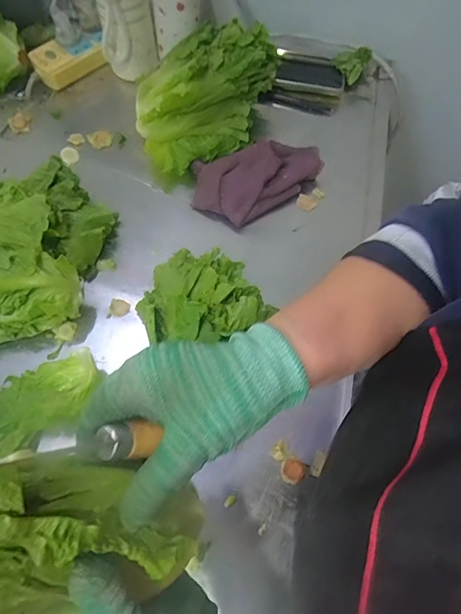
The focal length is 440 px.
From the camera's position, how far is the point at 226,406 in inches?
8.76

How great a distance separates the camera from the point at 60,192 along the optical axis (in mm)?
562

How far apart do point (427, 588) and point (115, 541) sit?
0.469 feet

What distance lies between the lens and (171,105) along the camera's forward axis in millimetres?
572

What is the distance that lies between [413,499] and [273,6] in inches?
49.36

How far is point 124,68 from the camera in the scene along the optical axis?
66.7cm

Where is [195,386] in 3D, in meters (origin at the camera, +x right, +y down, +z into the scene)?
(-0.018, 0.040, 0.222)

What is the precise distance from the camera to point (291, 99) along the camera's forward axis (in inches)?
27.23

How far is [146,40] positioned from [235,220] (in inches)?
12.29

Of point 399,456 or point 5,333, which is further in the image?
point 5,333

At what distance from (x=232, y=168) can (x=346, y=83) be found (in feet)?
1.001

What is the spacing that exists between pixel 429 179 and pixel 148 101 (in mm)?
673

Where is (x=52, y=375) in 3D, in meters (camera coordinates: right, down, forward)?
(-0.188, 0.072, 0.462)

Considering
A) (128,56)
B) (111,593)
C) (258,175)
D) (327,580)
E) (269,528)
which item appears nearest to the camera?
(111,593)

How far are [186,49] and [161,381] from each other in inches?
22.31

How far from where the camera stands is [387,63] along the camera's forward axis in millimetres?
694

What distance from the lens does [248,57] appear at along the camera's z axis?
0.584 m

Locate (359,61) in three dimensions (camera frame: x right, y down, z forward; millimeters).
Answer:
(209, -396, 709)

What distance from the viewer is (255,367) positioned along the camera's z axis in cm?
23.2

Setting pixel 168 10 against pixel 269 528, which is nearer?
pixel 269 528

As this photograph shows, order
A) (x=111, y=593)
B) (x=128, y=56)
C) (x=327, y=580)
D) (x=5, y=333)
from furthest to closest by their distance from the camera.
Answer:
(x=128, y=56) → (x=5, y=333) → (x=327, y=580) → (x=111, y=593)

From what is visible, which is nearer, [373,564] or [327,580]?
[373,564]

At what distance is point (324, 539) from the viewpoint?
25.9 centimetres
